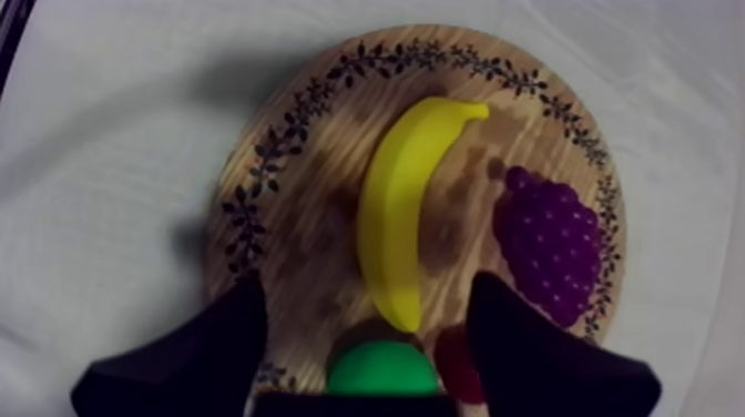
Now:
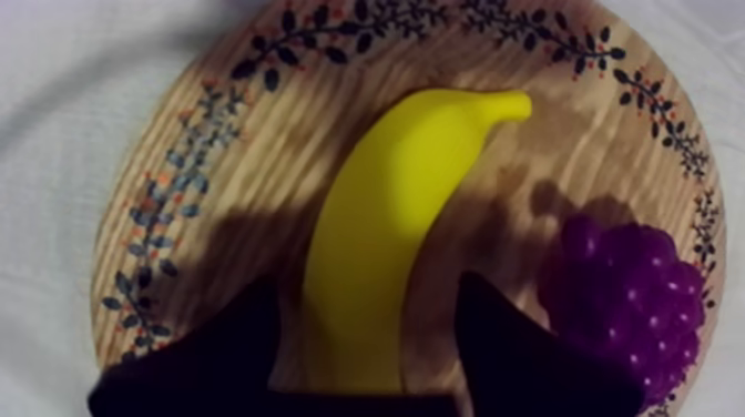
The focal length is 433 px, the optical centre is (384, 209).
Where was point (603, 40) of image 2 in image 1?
[534, 77]
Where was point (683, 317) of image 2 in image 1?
[586, 238]
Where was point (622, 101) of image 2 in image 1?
[545, 114]
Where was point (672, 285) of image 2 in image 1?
[576, 215]
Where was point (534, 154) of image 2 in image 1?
[490, 142]
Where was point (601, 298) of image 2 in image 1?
[531, 217]
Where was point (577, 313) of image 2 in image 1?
[517, 229]
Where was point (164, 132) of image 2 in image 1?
[285, 101]
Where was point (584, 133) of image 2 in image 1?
[520, 132]
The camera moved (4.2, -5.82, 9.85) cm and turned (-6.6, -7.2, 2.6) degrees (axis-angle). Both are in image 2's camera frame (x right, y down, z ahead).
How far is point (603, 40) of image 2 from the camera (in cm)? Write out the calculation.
Same point in image 1: (534, 77)
Lens distortion: too large to triangulate
Depth ≈ 14.9 cm
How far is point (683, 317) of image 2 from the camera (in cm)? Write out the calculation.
Same point in image 1: (586, 238)
Lens distortion: too large to triangulate
Depth ≈ 13.1 cm
